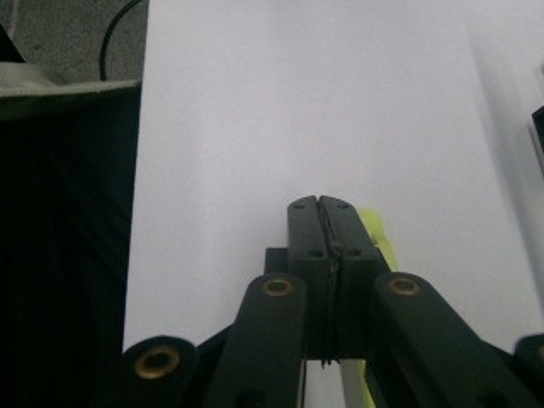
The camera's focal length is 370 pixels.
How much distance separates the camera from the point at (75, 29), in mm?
988 millimeters
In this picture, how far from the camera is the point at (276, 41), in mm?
145 millimeters
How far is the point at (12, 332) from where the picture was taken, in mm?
169 millimeters
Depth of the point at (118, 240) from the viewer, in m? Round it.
0.22 meters
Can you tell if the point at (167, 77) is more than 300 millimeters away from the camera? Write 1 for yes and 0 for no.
0
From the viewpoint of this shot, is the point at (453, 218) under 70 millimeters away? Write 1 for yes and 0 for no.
0
